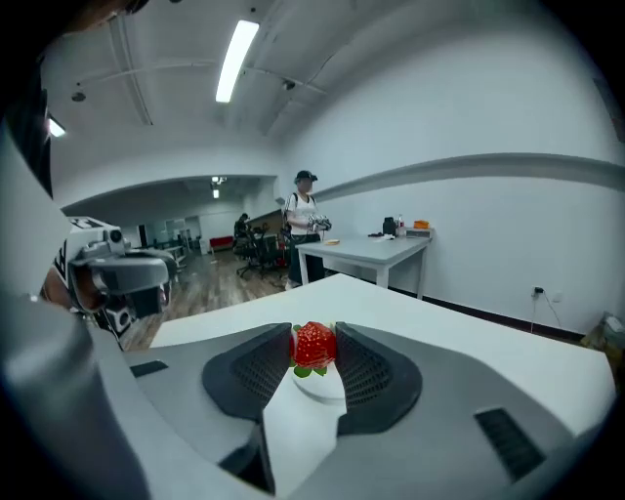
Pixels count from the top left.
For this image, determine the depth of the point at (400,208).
1490 mm
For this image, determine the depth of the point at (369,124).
1384 mm
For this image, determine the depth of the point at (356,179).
1752 mm
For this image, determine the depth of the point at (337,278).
537 mm
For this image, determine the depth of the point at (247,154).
2604 mm
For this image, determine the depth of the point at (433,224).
1238 mm
